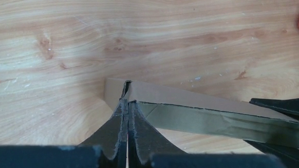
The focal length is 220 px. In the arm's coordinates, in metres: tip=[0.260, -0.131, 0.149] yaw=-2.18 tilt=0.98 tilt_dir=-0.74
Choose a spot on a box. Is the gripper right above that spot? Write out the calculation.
Box: at (216, 113)
Where the gripper would land: (106, 100)
Offset right in the image: about 0.074 m
Offset up in the image: about -0.007 m
Image right, in the arm's axes = (cos(yaw), sin(yaw)) = (cos(-2.18), sin(-2.18)) = (-0.572, -0.820)
Image up, in the arm's axes = (-sin(yaw), cos(yaw)) = (0.820, -0.572)
Move = offset right * image right + offset up * image up = 0.074 * (-0.572, -0.820) + (-0.007) * (0.820, -0.572) = (-0.048, -0.057) m
Target = tip + move = (0.260, -0.131) + (-0.048, -0.057) = (0.212, -0.188) m
Distance to move = sqrt((-0.048)^2 + (-0.057)^2) = 0.075 m
Lined up (within 0.02 m)? 0.075 >= 0.02, so no
